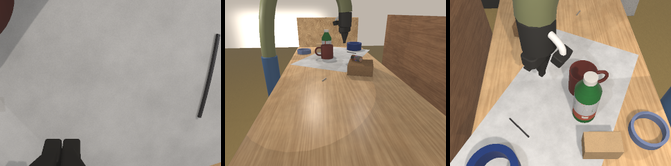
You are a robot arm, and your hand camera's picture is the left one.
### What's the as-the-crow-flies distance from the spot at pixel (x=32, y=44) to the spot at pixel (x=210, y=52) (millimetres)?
About 146 millimeters

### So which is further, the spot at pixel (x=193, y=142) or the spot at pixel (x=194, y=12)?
The spot at pixel (x=193, y=142)

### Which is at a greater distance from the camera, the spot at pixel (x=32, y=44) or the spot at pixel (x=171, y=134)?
The spot at pixel (x=171, y=134)

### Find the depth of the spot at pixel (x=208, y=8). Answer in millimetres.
About 185 millimeters

